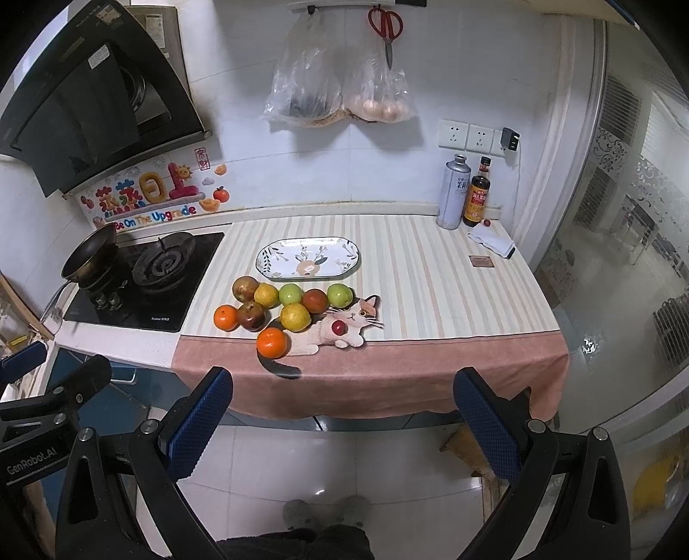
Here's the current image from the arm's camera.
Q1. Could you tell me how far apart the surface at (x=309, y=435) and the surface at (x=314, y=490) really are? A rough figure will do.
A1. 272 millimetres or so.

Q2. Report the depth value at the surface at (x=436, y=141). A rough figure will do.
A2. Looks like 660 millimetres.

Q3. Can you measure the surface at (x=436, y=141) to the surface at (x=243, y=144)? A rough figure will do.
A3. Close to 574 millimetres.

